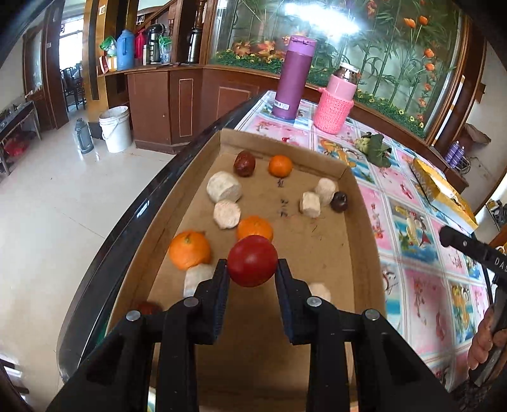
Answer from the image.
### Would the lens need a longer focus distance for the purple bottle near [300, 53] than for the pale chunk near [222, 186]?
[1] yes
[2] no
1

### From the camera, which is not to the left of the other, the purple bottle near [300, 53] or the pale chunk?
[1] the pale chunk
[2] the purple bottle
2

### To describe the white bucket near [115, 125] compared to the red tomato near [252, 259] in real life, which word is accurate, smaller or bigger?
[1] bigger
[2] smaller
1

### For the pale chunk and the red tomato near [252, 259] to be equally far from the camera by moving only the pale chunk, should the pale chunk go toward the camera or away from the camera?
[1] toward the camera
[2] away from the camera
1

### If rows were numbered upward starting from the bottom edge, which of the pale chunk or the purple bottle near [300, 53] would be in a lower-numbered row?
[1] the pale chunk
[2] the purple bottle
1

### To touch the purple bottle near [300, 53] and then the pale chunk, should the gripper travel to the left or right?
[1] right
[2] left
2

